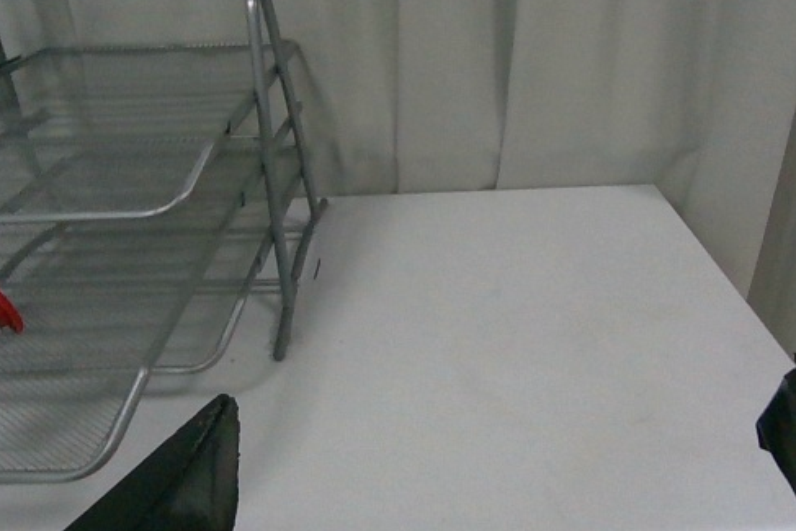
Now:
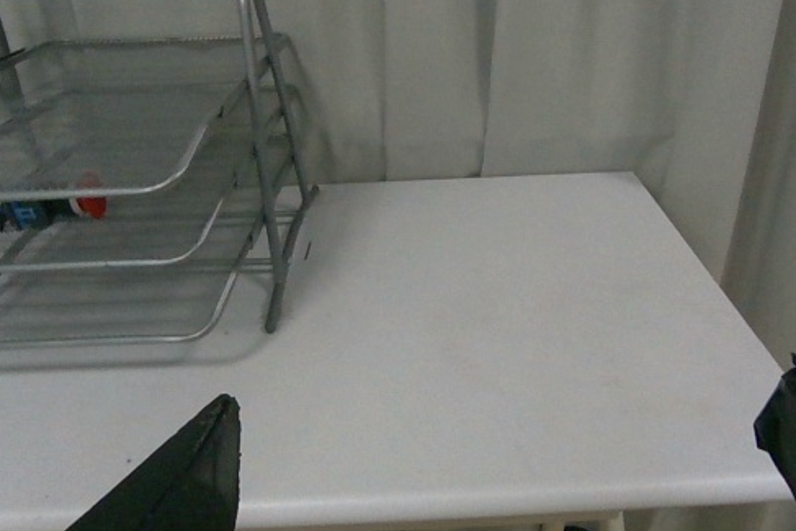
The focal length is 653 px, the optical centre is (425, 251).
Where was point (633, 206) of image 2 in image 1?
[655, 222]
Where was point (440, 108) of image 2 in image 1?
[455, 119]
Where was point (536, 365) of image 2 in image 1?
[563, 398]
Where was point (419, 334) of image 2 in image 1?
[437, 362]
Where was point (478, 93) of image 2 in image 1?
[494, 104]
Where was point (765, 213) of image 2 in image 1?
[791, 227]
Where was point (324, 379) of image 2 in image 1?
[338, 414]
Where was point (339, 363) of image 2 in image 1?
[353, 395]
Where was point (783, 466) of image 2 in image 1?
on the gripper
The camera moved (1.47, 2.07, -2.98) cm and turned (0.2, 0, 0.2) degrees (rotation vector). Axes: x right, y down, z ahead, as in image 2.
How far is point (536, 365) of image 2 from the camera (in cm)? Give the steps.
In image 1: (563, 398)
Lens distortion: small
Corrected for the turn = (563, 398) rotated by (-0.2, 0, -0.2) degrees = (564, 400)
Parallax in y = 400 − 365 = 35 px
Pixels from centre = 400 − 251 = 149 px
Depth = (focal length × move down − pixels from centre × move ahead) / parallax = (653 × 2.07 − 149 × (-2.98)) / 35 = (1351.71 − (-444.02)) / 35 = 1795.73 / 35 = 51.3 cm
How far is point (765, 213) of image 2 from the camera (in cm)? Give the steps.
In image 1: (791, 227)
Lens distortion: small
Corrected for the turn = (791, 227) rotated by (-0.2, 0, -0.2) degrees = (791, 228)
Parallax in x = 791 − 765 = 26 px
Pixels from centre = 791 − 425 = 366 px
Depth = (focal length × move right − pixels from centre × move ahead) / parallax = (653 × 1.47 − 366 × (-2.98)) / 26 = (959.91 − (-1090.68)) / 26 = 2050.59 / 26 = 78.9 cm
